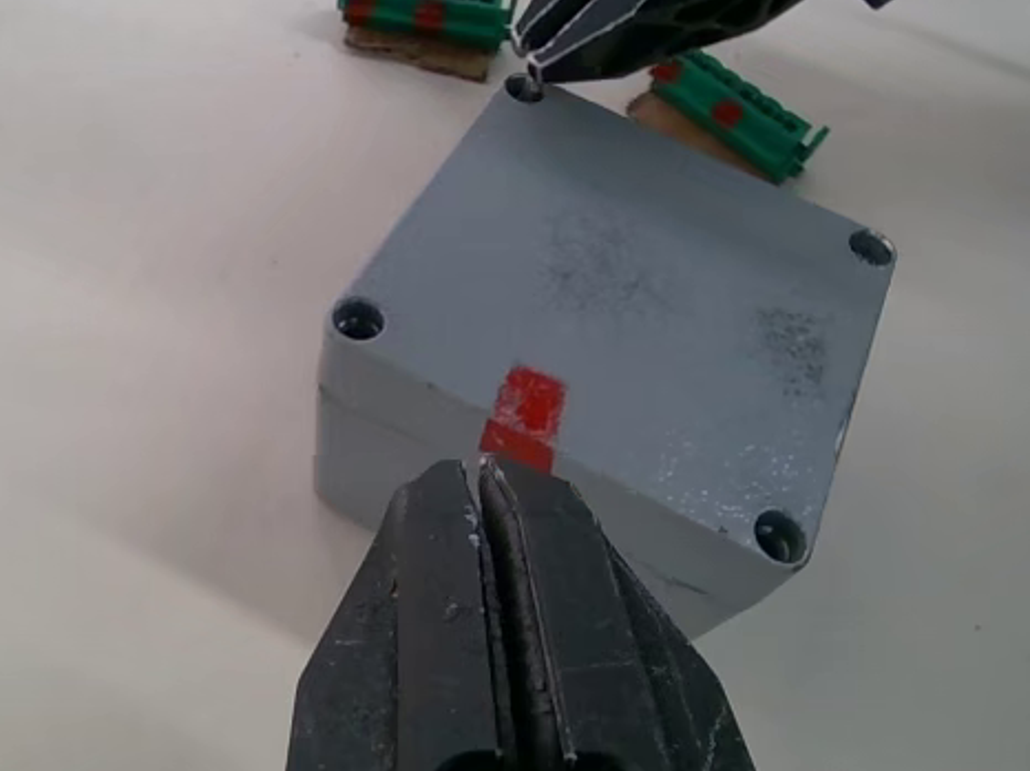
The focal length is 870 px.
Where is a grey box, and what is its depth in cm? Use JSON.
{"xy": [701, 308], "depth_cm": 13.9}
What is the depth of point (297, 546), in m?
0.16
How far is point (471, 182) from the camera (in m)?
0.15
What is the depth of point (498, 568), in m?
0.07
